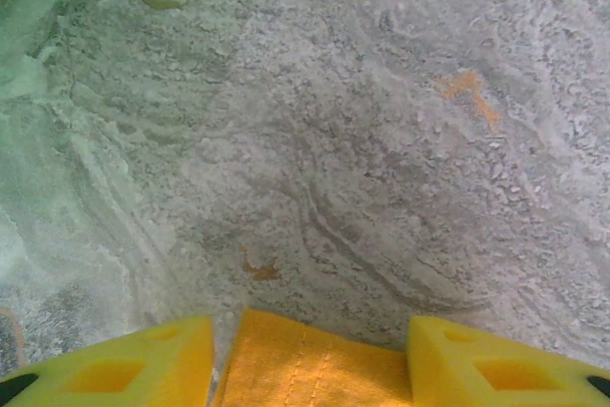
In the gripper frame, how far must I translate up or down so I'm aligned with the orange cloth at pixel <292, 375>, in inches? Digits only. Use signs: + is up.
-0.5
